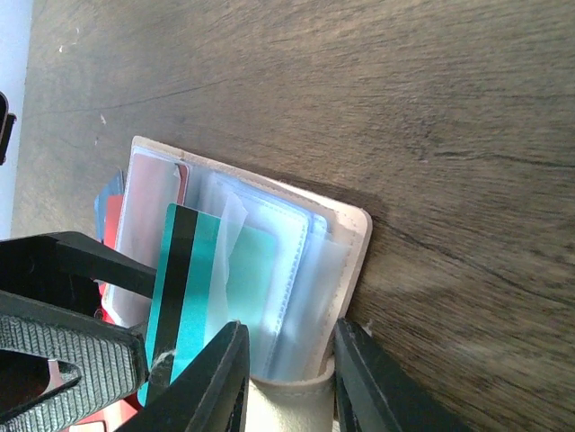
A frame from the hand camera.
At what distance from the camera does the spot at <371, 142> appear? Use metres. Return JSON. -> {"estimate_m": 0.097}
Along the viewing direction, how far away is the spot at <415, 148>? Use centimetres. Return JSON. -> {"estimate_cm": 8.8}
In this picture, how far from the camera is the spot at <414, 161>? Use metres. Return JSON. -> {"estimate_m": 0.088}
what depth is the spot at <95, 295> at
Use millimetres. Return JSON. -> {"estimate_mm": 164}
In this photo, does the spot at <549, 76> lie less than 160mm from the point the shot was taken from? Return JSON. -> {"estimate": true}
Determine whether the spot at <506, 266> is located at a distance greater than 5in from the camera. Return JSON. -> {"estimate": false}
